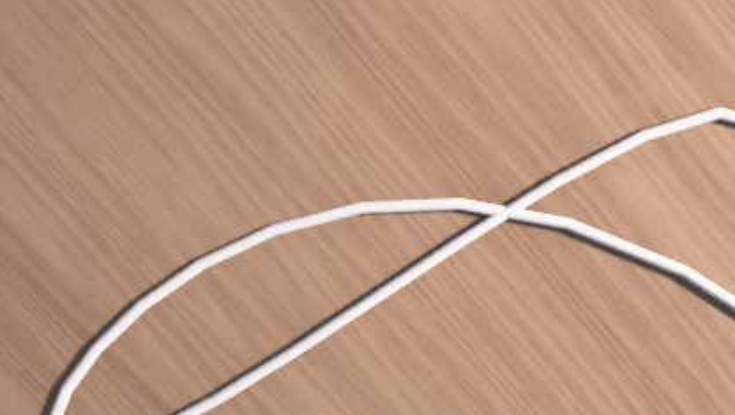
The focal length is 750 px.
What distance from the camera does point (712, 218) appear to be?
0.579ft

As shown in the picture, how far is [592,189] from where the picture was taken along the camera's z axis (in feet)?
0.594

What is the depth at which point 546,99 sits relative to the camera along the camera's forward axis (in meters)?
0.182

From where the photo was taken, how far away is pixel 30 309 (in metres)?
0.206

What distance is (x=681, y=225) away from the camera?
0.178 m

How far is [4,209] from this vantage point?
8.07 inches
